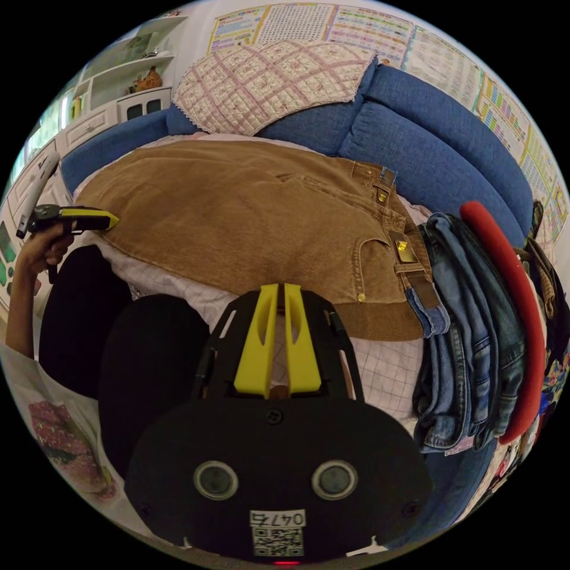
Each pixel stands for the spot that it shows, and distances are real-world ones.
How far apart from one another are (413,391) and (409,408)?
4.4cm

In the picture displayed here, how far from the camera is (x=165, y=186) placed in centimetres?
47.0

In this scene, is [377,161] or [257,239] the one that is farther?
[377,161]

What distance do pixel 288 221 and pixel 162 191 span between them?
1.669 ft

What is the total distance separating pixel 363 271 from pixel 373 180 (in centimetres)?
70.7

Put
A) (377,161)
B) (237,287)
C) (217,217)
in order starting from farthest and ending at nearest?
(377,161)
(217,217)
(237,287)

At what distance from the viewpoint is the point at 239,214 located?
41.4cm

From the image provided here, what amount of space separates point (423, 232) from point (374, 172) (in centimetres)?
50.0

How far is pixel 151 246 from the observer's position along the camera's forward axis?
34.6 centimetres

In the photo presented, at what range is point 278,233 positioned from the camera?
40.2 centimetres

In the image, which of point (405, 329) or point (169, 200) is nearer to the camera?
point (405, 329)

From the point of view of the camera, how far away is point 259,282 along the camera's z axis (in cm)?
33.7

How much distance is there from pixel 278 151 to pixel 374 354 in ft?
3.53

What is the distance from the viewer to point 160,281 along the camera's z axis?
0.32 meters

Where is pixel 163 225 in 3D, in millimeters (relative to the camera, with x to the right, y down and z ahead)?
(-354, -184, 381)

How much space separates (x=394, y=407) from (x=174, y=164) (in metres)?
1.17

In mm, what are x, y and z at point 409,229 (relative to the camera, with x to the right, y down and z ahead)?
(482, -237, 528)

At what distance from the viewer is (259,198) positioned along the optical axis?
0.45 metres

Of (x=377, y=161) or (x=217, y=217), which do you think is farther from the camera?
(x=377, y=161)

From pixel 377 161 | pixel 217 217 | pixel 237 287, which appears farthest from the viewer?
pixel 377 161

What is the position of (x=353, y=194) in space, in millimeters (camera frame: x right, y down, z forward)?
(257, -367, 553)

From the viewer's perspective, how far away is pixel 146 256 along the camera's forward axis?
33.1 cm

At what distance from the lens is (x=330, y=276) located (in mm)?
366
